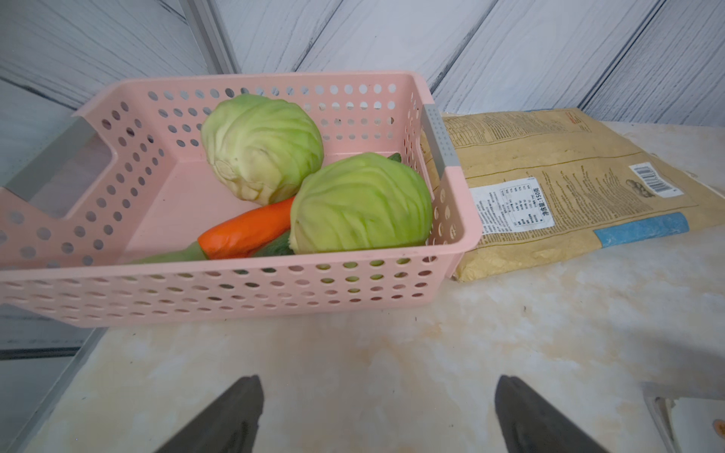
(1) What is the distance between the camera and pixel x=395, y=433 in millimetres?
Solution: 147
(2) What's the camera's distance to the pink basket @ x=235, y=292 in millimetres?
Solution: 146
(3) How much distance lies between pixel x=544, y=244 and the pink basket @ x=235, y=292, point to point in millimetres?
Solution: 233
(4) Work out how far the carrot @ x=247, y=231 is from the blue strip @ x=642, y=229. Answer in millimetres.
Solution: 325
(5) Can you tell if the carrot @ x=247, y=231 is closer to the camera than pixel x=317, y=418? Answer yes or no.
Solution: no
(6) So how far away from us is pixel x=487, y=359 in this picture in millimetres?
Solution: 171
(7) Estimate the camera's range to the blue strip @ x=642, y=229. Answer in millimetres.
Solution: 216
